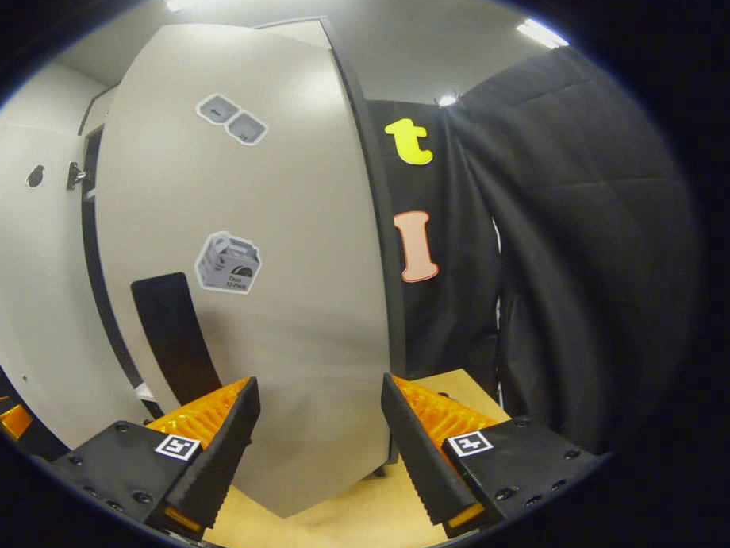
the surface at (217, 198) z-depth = 21.0 centimeters
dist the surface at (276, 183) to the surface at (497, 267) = 99.1 centimeters
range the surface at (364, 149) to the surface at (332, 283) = 16.5 centimeters
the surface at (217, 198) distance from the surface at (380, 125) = 105.7 centimeters
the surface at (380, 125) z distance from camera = 97.9 centimeters
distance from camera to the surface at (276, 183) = 22.4 centimeters
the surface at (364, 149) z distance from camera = 24.1 centimeters
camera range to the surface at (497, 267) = 96.8 centimeters
